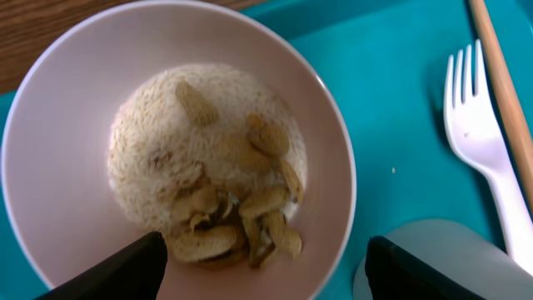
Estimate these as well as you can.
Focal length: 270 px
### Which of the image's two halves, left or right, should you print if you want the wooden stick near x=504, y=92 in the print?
right

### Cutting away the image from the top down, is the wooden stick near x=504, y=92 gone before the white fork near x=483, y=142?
yes

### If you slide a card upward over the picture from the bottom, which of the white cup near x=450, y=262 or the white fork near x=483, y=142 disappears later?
the white fork

